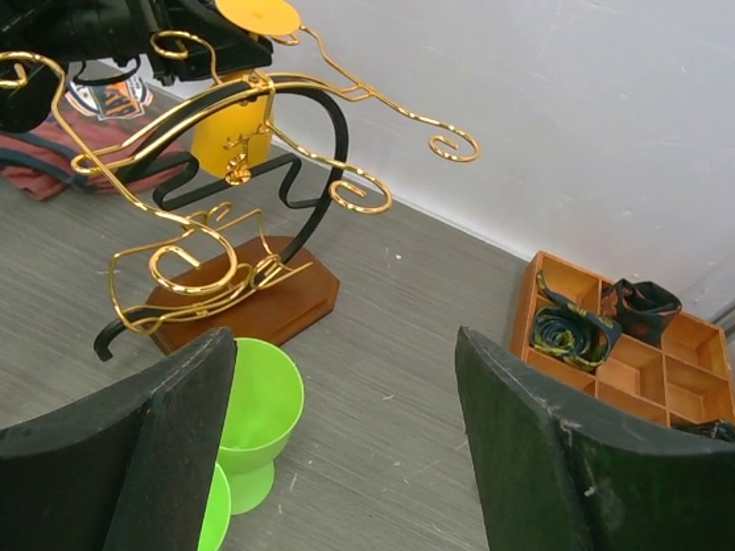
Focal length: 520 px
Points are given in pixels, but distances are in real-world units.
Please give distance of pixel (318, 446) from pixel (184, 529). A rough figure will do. 42cm
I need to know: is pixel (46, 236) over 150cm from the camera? No
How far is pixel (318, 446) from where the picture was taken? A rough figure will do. 51cm
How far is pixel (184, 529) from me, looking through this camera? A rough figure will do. 11cm
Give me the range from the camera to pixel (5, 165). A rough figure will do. 62cm
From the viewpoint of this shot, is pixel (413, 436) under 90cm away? Yes
